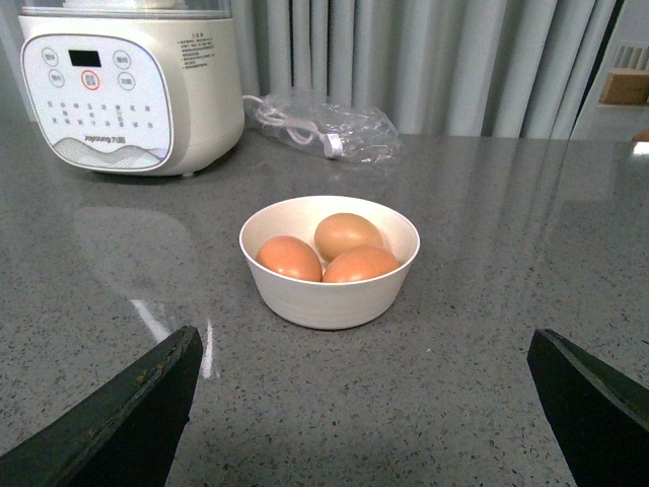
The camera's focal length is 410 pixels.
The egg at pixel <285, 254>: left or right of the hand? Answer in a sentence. For the egg at pixel <285, 254>, it's left.
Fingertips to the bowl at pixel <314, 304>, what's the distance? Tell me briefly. Something like 13.5 cm.
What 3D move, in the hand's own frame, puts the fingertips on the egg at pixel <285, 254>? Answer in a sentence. In the end effector's own frame, reaching the egg at pixel <285, 254> takes a move of 3.4 cm to the left, 6.1 cm down and 14.4 cm forward.
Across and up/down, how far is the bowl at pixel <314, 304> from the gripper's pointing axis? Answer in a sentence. Shift 1.4 cm to the left and 7.6 cm down.
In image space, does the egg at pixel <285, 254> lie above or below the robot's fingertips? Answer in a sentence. In the image, the egg at pixel <285, 254> is above the robot's fingertips.
